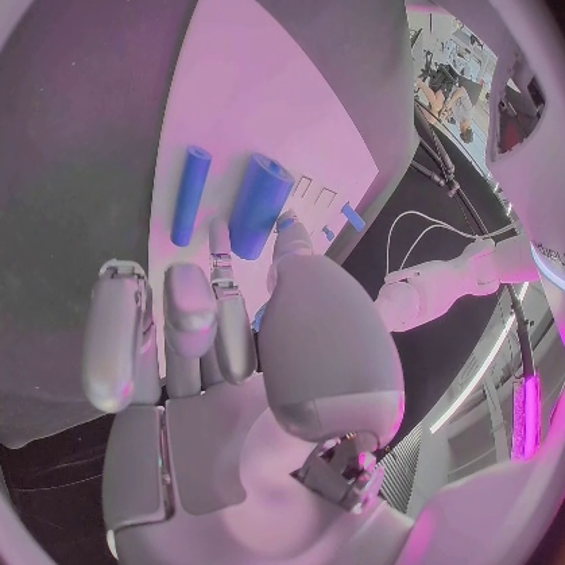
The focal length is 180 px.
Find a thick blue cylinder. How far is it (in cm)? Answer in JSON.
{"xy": [264, 192], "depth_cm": 11.2}
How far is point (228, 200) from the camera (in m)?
0.13
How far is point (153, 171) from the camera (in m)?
0.09
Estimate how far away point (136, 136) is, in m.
0.07
